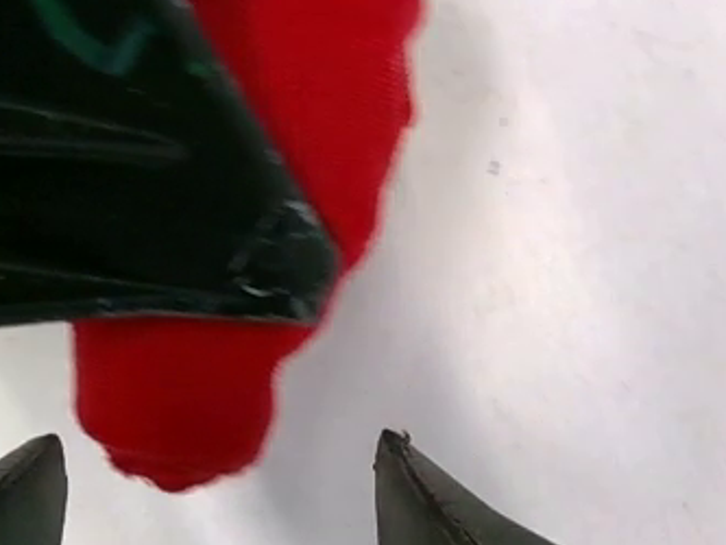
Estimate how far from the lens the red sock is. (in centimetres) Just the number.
11.0
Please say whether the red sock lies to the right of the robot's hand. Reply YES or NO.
YES
